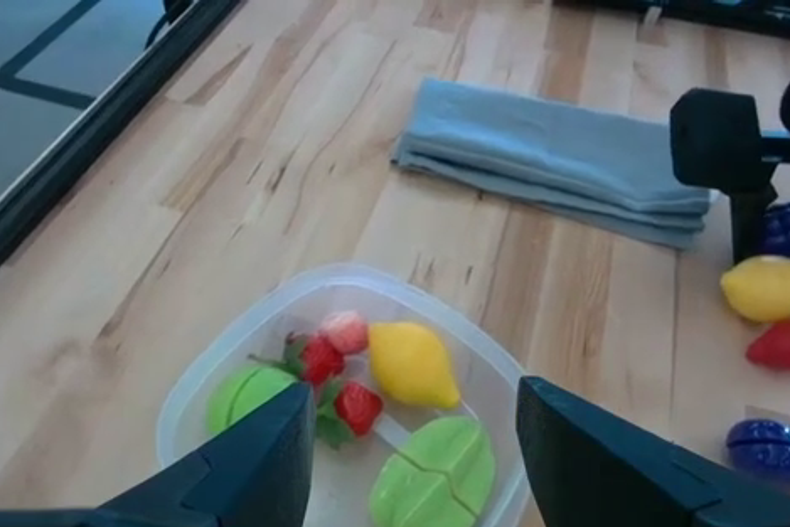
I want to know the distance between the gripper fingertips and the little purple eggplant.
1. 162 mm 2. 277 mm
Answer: 2
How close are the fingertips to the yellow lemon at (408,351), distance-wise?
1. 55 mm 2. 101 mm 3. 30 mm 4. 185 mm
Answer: 4
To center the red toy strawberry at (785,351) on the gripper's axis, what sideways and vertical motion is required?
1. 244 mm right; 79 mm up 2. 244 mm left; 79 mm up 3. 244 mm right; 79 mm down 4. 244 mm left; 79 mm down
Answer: 3
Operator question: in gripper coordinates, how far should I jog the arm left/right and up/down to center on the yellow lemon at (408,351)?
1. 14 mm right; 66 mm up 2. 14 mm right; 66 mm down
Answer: 2
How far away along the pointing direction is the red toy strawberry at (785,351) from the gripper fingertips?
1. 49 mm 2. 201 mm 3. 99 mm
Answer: 2
